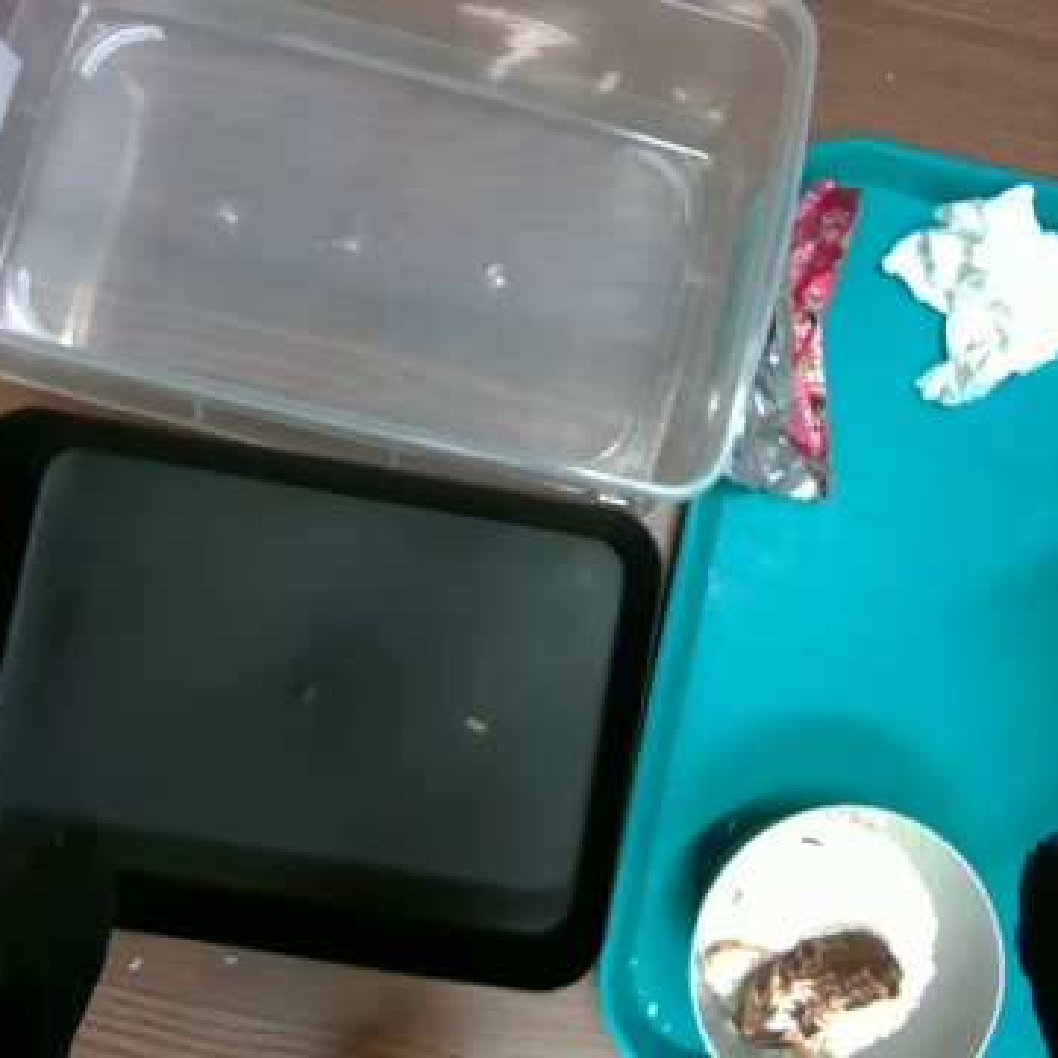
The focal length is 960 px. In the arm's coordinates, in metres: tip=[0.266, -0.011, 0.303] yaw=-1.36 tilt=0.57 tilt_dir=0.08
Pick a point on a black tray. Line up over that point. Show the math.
Black tray: pixel (289, 659)
Spot straight below the gripper: (505, 688)
Error right in the image ≈ -0.090 m
Error up in the image ≈ 0.011 m
Image right, in the arm's axes = (cos(yaw), sin(yaw)) = (cos(-1.36), sin(-1.36)) = (0.209, -0.978)
Image up, in the arm's axes = (-sin(yaw), cos(yaw)) = (0.978, 0.209)
Move = error right × image right + error up × image up = -0.090 × (0.209, -0.978) + 0.011 × (0.978, 0.209) = (-0.008, 0.090) m
Goal = tip + move = (0.266, -0.011) + (-0.008, 0.090) = (0.258, 0.079) m
Length of the move = √((-0.008)² + 0.090²) = 0.090 m
Lined up before the move (within 0.02 m)? 0.090 ≥ 0.02, so no
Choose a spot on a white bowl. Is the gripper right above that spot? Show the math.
White bowl: pixel (765, 886)
Spot straight below the gripper: (505, 688)
Error right in the image ≈ 0.107 m
Error up in the image ≈ -0.078 m
Image right, in the arm's axes = (cos(yaw), sin(yaw)) = (cos(-1.36), sin(-1.36)) = (0.209, -0.978)
Image up, in the arm's axes = (-sin(yaw), cos(yaw)) = (0.978, 0.209)
Move = error right × image right + error up × image up = 0.107 × (0.209, -0.978) + (-0.078) × (0.978, 0.209) = (-0.054, -0.121) m
Goal = tip + move = (0.266, -0.011) + (-0.054, -0.121) = (0.212, -0.132) m
Length of the move = √((-0.054)² + (-0.121)²) = 0.133 m
Lined up (within 0.02 m)? 0.133 ≥ 0.02, so no
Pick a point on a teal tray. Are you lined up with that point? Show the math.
Teal tray: pixel (950, 630)
Spot straight below the gripper: (505, 688)
Error right in the image ≈ 0.194 m
Error up in the image ≈ 0.027 m
Image right, in the arm's axes = (cos(yaw), sin(yaw)) = (cos(-1.36), sin(-1.36)) = (0.209, -0.978)
Image up, in the arm's axes = (-sin(yaw), cos(yaw)) = (0.978, 0.209)
Move = error right × image right + error up × image up = 0.194 × (0.209, -0.978) + 0.027 × (0.978, 0.209) = (0.067, -0.184) m
Goal = tip + move = (0.266, -0.011) + (0.067, -0.184) = (0.333, -0.195) m
Length of the move = √(0.067² + (-0.184)²) = 0.196 m
Lined up (within 0.02 m)? 0.196 ≥ 0.02, so no
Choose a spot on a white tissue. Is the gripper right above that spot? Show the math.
White tissue: pixel (1000, 274)
Spot straight below the gripper: (505, 688)
Error right in the image ≈ 0.205 m
Error up in the image ≈ 0.177 m
Image right, in the arm's axes = (cos(yaw), sin(yaw)) = (cos(-1.36), sin(-1.36)) = (0.209, -0.978)
Image up, in the arm's axes = (-sin(yaw), cos(yaw)) = (0.978, 0.209)
Move = error right × image right + error up × image up = 0.205 × (0.209, -0.978) + 0.177 × (0.978, 0.209) = (0.216, -0.163) m
Goal = tip + move = (0.266, -0.011) + (0.216, -0.163) = (0.482, -0.174) m
Length of the move = √(0.216² + (-0.163)²) = 0.271 m
Lined up (within 0.02 m)? 0.271 ≥ 0.02, so no
